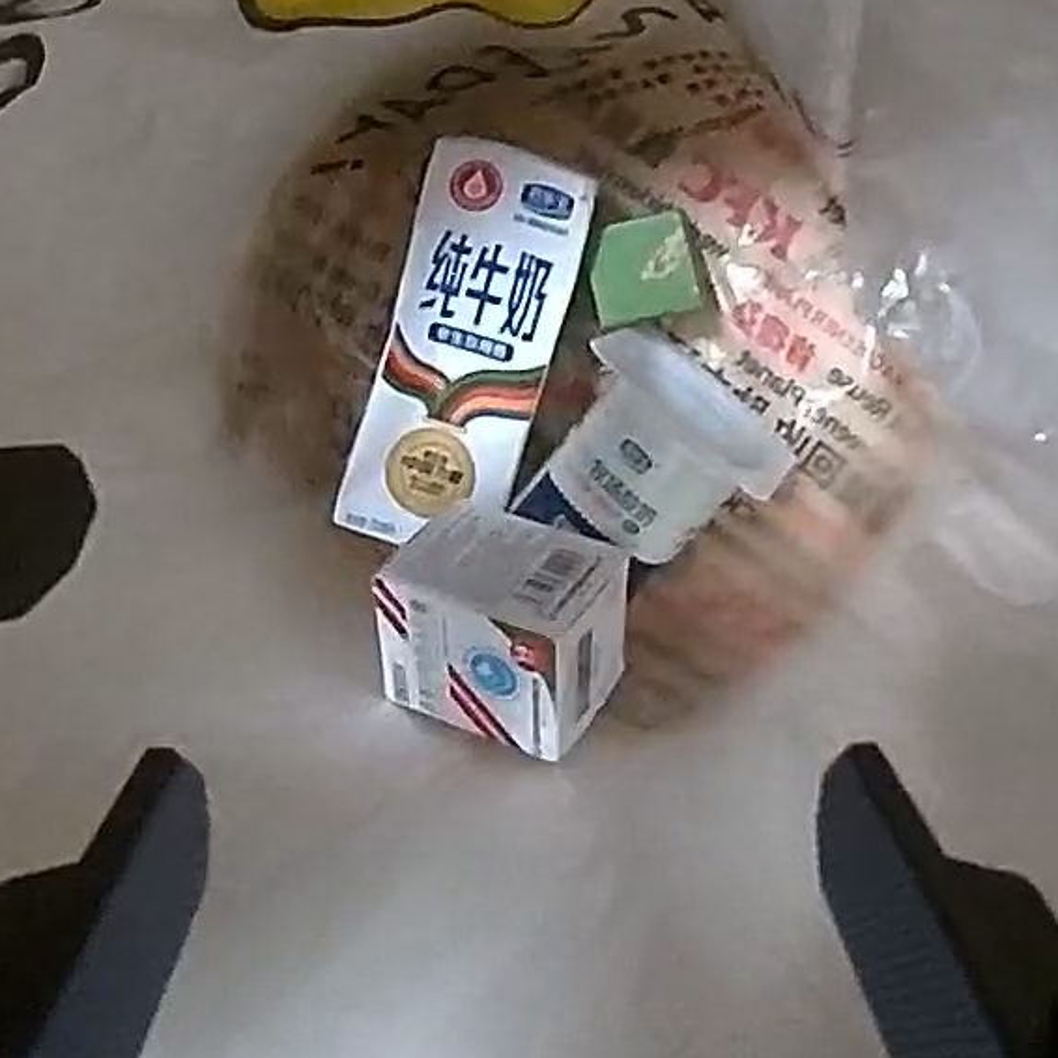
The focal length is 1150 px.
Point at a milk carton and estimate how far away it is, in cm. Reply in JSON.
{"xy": [475, 343], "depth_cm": 32.6}
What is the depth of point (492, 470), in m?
0.33
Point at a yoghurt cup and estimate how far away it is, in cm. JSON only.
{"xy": [653, 449], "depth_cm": 31.2}
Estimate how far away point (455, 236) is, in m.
0.32
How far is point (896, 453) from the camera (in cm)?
30.6
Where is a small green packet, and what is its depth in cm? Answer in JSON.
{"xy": [647, 268], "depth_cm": 32.5}
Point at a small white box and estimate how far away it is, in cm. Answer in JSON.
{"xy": [507, 627], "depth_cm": 28.7}
